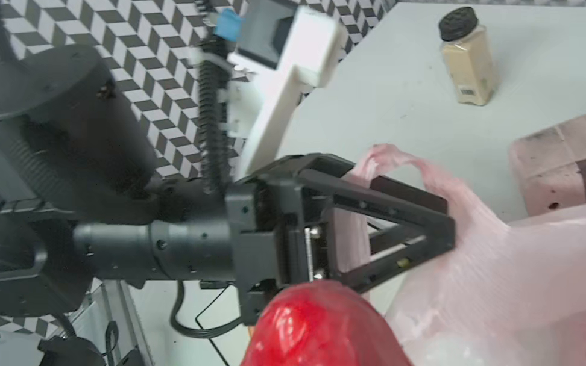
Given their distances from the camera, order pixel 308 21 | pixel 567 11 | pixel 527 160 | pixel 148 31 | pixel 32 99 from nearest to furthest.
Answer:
pixel 32 99 → pixel 308 21 → pixel 527 160 → pixel 567 11 → pixel 148 31

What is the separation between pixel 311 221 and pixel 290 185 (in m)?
0.02

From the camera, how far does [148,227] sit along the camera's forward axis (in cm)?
21.3

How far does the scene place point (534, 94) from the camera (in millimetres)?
453

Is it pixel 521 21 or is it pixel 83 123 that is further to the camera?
pixel 521 21

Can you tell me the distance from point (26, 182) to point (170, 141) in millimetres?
555

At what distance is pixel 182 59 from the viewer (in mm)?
694

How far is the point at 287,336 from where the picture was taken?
0.08 meters

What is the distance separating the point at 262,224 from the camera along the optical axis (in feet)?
0.59

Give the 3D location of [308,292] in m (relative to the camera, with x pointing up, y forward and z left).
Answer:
(-0.023, 0.088, -0.004)

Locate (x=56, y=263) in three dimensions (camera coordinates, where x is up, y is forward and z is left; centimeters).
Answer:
(-4.0, 21.4, 12.1)

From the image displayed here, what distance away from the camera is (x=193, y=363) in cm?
48.7

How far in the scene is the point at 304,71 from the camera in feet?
0.63

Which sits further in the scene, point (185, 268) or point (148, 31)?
point (148, 31)

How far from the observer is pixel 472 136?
0.47 meters

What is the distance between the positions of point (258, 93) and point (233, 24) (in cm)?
3.3

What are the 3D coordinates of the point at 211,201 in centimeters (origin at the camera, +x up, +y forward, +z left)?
(-1.0, 20.6, 4.0)

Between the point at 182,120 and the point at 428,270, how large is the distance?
60.0 centimetres

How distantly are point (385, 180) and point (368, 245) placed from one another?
34 mm

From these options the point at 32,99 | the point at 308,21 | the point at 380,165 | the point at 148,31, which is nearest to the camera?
the point at 32,99

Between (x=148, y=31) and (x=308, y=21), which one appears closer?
(x=308, y=21)

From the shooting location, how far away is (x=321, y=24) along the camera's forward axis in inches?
7.27

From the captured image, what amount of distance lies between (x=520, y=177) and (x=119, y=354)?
0.54 meters
